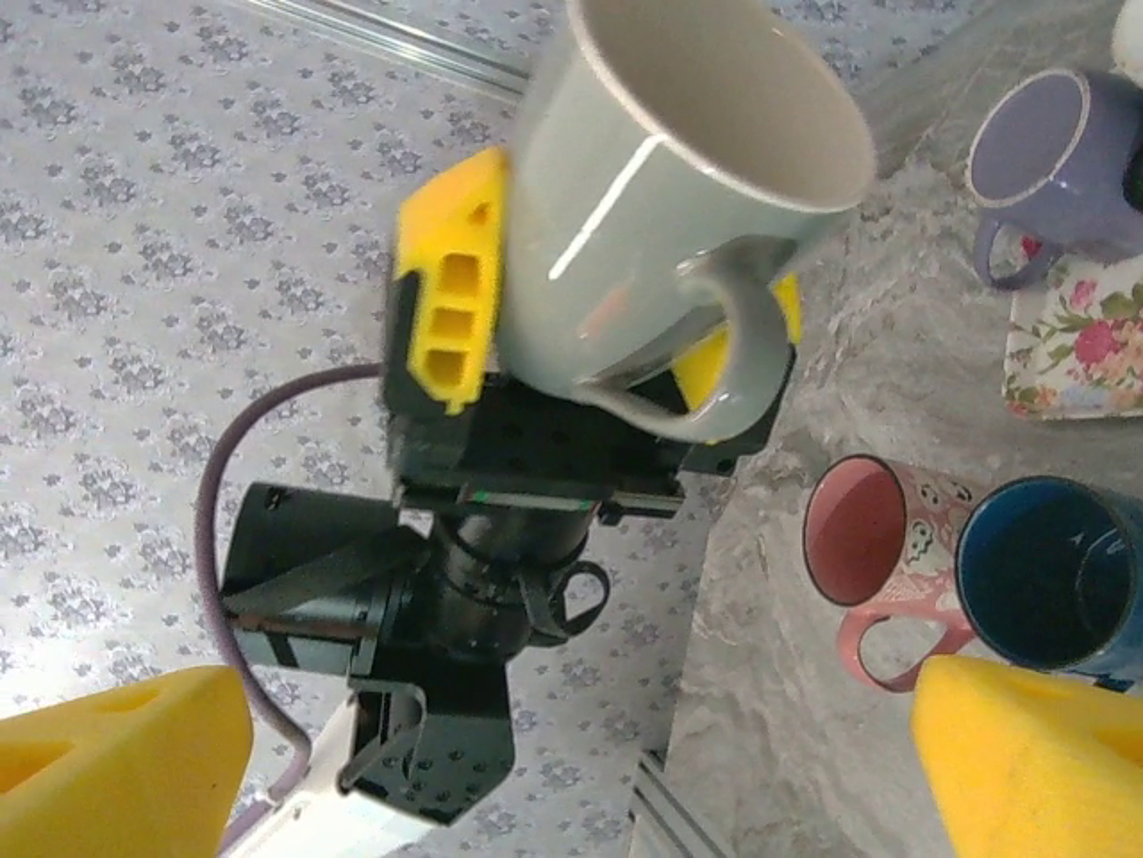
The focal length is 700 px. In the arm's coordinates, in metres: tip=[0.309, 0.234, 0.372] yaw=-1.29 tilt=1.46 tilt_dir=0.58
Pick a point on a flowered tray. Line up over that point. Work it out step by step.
Flowered tray: pixel (1074, 361)
Where the gripper would land: right of the picture
Gap right in the picture ≈ -0.046 m
Gap up in the picture ≈ 0.280 m
Picture right, in the arm's axes = (cos(yaw), sin(yaw)) = (cos(-1.29), sin(-1.29)) = (0.277, -0.961)
Picture up, in the arm's axes = (-sin(yaw), cos(yaw)) = (0.961, 0.277)
Move = gap right × picture right + gap up × picture up = -0.046 × (0.277, -0.961) + 0.280 × (0.961, 0.277) = (0.256, 0.122) m
Target = tip + move = (0.309, 0.234) + (0.256, 0.122) = (0.565, 0.356) m
Length of the move = √(0.256² + 0.122²) = 0.284 m
Lined up already (within 0.02 m)? 0.284 ≥ 0.02, so no
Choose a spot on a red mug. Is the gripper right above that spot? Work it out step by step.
Red mug: pixel (886, 519)
Where the gripper would land: right of the picture
Gap right in the picture ≈ -0.165 m
Gap up in the picture ≈ 0.235 m
Picture right, in the arm's axes = (cos(yaw), sin(yaw)) = (cos(-1.29), sin(-1.29)) = (0.277, -0.961)
Picture up, in the arm's axes = (-sin(yaw), cos(yaw)) = (0.961, 0.277)
Move = gap right × picture right + gap up × picture up = -0.165 × (0.277, -0.961) + 0.235 × (0.961, 0.277) = (0.180, 0.224) m
Target = tip + move = (0.309, 0.234) + (0.180, 0.224) = (0.489, 0.458) m
Length of the move = √(0.180² + 0.224²) = 0.287 m
Lined up (within 0.02 m)? 0.287 ≥ 0.02, so no
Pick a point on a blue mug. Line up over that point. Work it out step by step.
Blue mug: pixel (1049, 549)
Where the gripper would land: right of the picture
Gap right in the picture ≈ -0.105 m
Gap up in the picture ≈ 0.177 m
Picture right, in the arm's axes = (cos(yaw), sin(yaw)) = (cos(-1.29), sin(-1.29)) = (0.277, -0.961)
Picture up, in the arm's axes = (-sin(yaw), cos(yaw)) = (0.961, 0.277)
Move = gap right × picture right + gap up × picture up = -0.105 × (0.277, -0.961) + 0.177 × (0.961, 0.277) = (0.141, 0.150) m
Target = tip + move = (0.309, 0.234) + (0.141, 0.150) = (0.450, 0.384) m
Length of the move = √(0.141² + 0.150²) = 0.206 m
Lined up already (within 0.02 m)? 0.206 ≥ 0.02, so no
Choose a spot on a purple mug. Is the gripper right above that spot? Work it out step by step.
Purple mug: pixel (1054, 152)
Where the gripper would land: right of the picture
Gap right in the picture ≈ 0.041 m (as if seen from straight overhead; perspective puts the point's pixel left of the landing spot)
Gap up in the picture ≈ 0.310 m
Picture right, in the arm's axes = (cos(yaw), sin(yaw)) = (cos(-1.29), sin(-1.29)) = (0.277, -0.961)
Picture up, in the arm's axes = (-sin(yaw), cos(yaw)) = (0.961, 0.277)
Move = gap right × picture right + gap up × picture up = 0.041 × (0.277, -0.961) + 0.310 × (0.961, 0.277) = (0.309, 0.046) m
Target = tip + move = (0.309, 0.234) + (0.309, 0.046) = (0.618, 0.280) m
Length of the move = √(0.309² + 0.046²) = 0.312 m
Lined up (within 0.02 m)? 0.312 ≥ 0.02, so no
